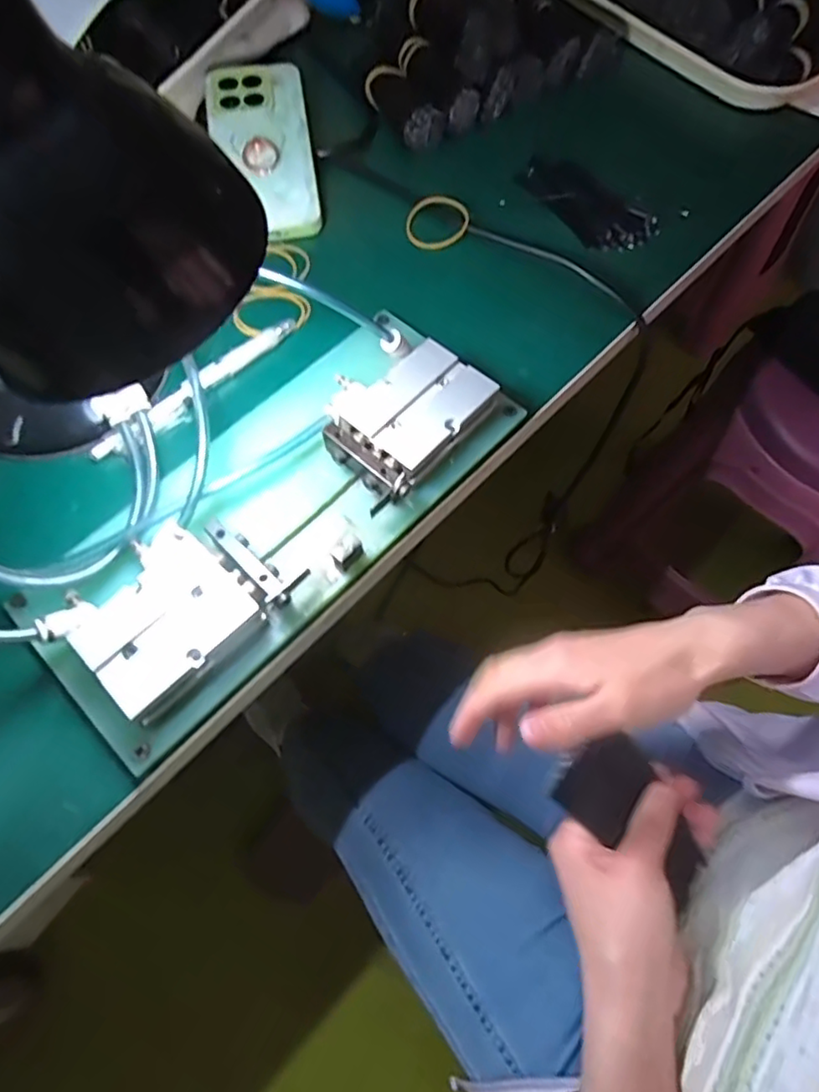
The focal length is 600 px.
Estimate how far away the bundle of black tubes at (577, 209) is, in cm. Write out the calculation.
Edges: (529, 161), (646, 243)
Physical span across the view ≈ 10.4 cm
Span in pixels = √((646 - 529)² + (243 - 161)²) = 143 px
Distance = focal length × physical span / span in pixels = 600 × 10.4 / 143 = 43.6 cm
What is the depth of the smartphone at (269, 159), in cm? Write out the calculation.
Edges: (248, 64), (275, 242)
Physical span across the view ≈ 13.2 cm
Span in pixels = √((275 - 248)² + (242 - 64)²) = 180 px
Distance = focal length × physical span / span in pixels = 600 × 13.2 / 180 = 44.0 cm
